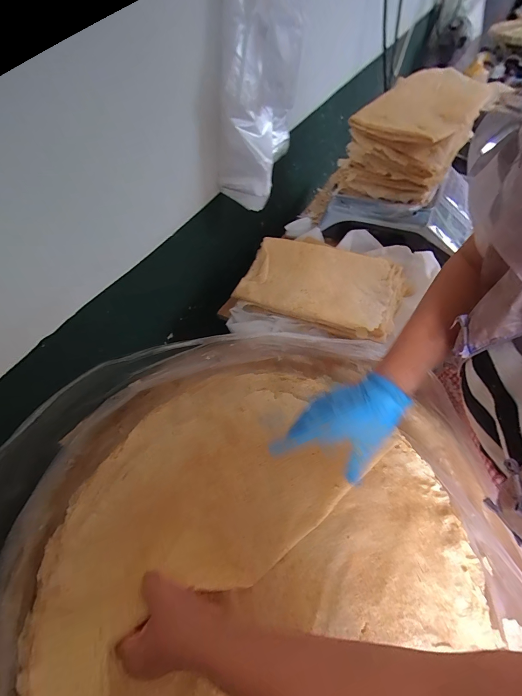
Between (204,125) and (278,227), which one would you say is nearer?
(204,125)

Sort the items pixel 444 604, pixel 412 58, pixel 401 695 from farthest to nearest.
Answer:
pixel 412 58, pixel 444 604, pixel 401 695

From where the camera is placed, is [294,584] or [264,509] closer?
[294,584]

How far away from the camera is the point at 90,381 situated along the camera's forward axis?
0.43 metres

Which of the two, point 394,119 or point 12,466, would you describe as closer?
point 12,466

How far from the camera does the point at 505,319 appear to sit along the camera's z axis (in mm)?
235

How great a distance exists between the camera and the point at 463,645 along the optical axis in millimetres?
338

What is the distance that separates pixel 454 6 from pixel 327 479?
7.700ft

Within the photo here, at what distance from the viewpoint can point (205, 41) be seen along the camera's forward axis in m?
0.43

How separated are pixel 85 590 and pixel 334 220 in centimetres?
83.2

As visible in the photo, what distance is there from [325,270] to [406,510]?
0.45m

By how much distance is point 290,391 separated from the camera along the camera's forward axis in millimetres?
529

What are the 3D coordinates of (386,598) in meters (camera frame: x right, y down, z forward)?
(0.158, 0.316, 0.374)

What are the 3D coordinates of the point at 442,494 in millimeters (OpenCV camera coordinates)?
(262, 211, 427)

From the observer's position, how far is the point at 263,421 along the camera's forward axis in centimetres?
50.8

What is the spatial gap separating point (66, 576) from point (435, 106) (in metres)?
1.01

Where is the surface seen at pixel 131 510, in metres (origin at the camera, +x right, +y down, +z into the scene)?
(-0.190, 0.239, 0.435)

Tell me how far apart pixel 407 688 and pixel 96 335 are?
55.0 cm

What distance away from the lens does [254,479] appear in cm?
46.7

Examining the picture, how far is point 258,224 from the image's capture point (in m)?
0.85

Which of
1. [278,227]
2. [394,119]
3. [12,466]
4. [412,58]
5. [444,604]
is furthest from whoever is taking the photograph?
[412,58]

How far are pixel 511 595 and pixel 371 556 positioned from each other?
15.5cm

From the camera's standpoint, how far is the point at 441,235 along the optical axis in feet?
2.20
